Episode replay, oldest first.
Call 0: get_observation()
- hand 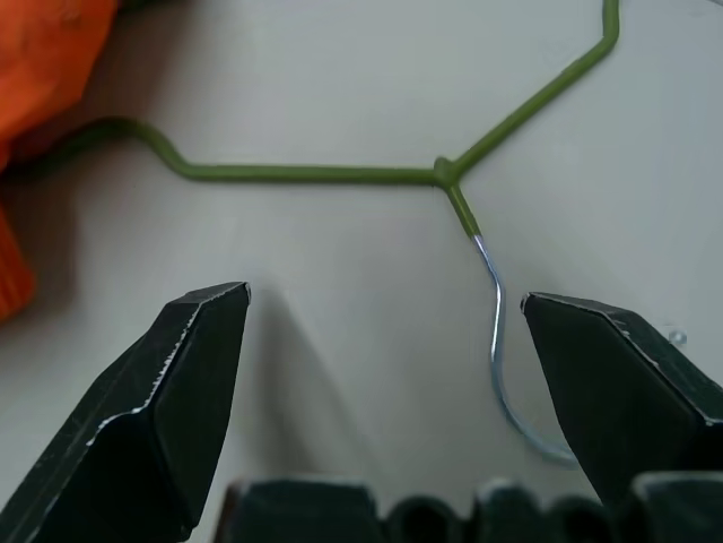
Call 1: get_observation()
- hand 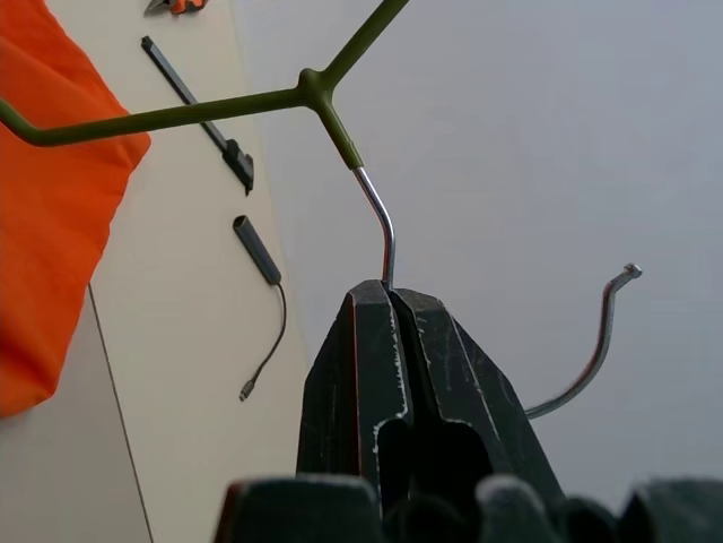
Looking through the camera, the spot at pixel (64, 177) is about 27 centimetres away.
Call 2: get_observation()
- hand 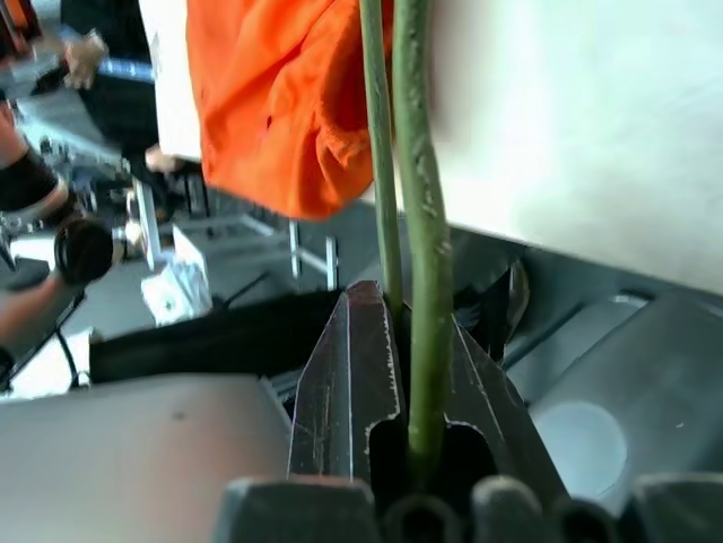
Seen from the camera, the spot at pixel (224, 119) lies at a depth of 30 centimetres.
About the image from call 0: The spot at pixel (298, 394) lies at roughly 11 centimetres from the camera.
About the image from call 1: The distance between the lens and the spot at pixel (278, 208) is 65 centimetres.
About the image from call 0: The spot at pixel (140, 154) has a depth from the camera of 12 centimetres.
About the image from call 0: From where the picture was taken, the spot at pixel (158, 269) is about 11 centimetres away.
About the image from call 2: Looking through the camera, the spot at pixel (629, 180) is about 14 centimetres away.
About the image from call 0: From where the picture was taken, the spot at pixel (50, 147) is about 11 centimetres away.
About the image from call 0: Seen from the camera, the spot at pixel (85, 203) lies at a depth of 11 centimetres.
